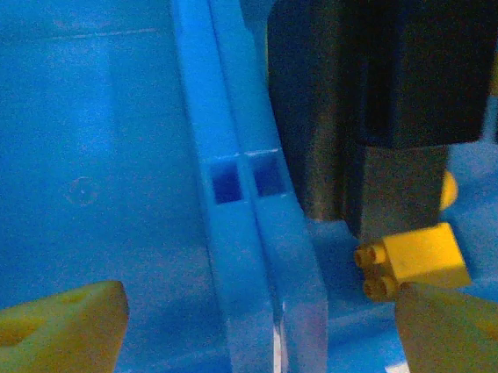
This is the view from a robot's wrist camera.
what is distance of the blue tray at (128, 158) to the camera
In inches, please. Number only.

7.9

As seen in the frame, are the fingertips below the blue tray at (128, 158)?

yes

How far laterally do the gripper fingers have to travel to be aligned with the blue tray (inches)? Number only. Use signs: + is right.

-3.1

